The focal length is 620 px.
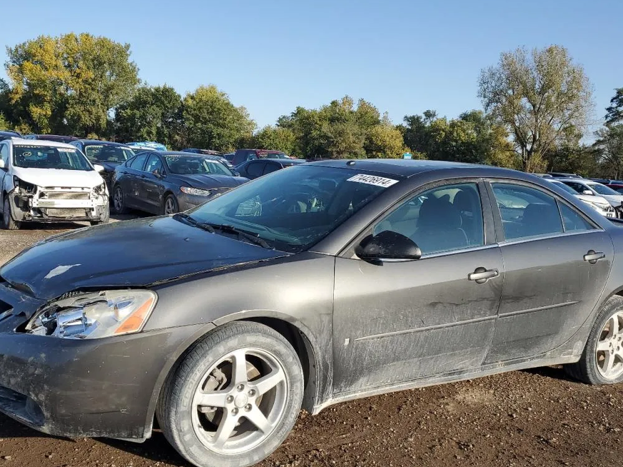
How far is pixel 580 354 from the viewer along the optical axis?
14.7 feet

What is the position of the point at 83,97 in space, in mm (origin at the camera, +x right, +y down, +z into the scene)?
(-20147, -12041, 54835)

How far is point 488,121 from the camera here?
50.7 m

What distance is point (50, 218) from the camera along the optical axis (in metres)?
10.4

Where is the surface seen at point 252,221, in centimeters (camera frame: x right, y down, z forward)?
(-37, -7, 391)

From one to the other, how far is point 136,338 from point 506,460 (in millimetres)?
2095

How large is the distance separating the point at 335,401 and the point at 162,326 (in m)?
1.10

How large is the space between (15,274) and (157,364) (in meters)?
1.10

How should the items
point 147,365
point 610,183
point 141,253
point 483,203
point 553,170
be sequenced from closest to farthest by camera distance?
point 147,365 → point 141,253 → point 483,203 → point 610,183 → point 553,170

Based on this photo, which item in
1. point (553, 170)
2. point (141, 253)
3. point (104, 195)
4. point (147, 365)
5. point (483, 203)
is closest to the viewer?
point (147, 365)

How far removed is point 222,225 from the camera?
12.8ft

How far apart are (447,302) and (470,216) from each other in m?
0.65

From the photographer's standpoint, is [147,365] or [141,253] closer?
[147,365]

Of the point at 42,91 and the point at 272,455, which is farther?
the point at 42,91

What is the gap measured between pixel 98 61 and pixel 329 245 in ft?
188

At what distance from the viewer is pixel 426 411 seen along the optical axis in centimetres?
396

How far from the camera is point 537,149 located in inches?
1920

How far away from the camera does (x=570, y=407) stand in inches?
166

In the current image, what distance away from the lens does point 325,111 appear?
62.5 meters

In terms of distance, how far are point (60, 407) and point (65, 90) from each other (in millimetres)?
58284

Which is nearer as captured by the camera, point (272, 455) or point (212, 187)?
point (272, 455)

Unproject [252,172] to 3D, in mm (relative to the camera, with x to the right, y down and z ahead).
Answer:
(-1491, -1536, 15748)

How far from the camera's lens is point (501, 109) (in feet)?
160
